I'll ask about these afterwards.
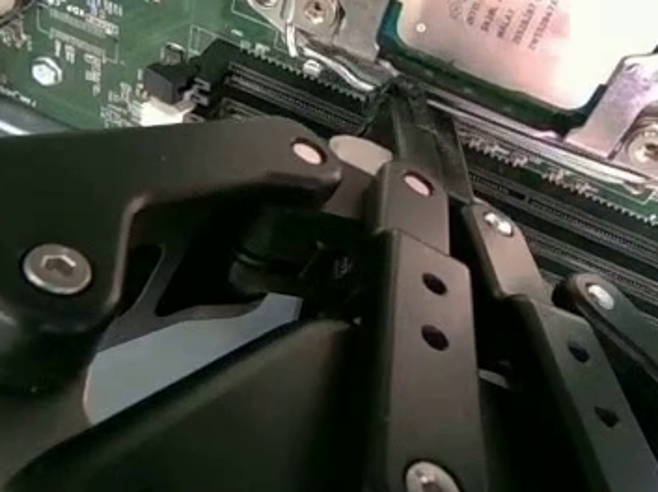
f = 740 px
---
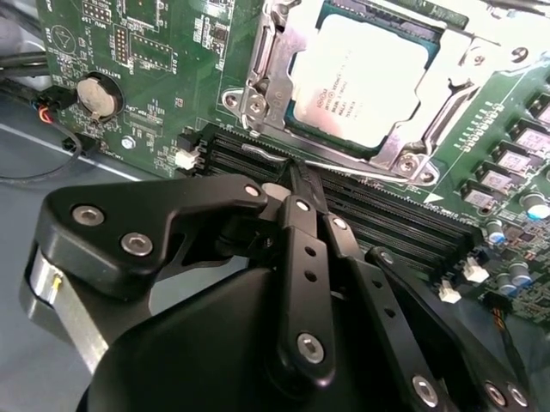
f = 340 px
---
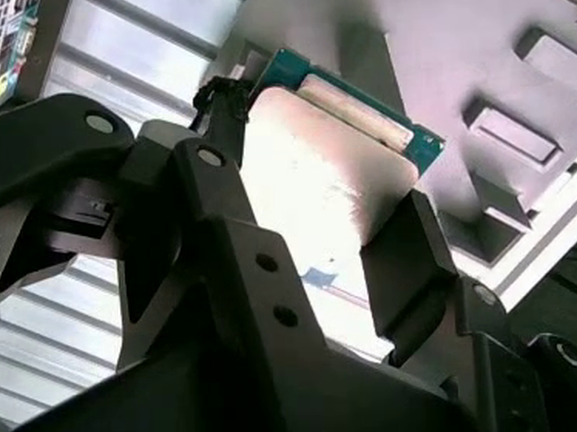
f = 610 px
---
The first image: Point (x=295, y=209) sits 11.1 centimetres from the camera.
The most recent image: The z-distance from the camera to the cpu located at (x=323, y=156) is 14.4 centimetres.
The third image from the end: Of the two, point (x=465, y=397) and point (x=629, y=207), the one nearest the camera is point (x=465, y=397).
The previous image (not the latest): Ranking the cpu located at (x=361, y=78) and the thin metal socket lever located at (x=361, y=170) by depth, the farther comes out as the thin metal socket lever.
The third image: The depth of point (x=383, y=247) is 15.3 centimetres.
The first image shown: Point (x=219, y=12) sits 15.7 centimetres from the camera.
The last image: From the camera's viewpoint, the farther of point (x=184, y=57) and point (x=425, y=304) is point (x=184, y=57).
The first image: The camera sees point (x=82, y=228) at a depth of 8.0 centimetres.
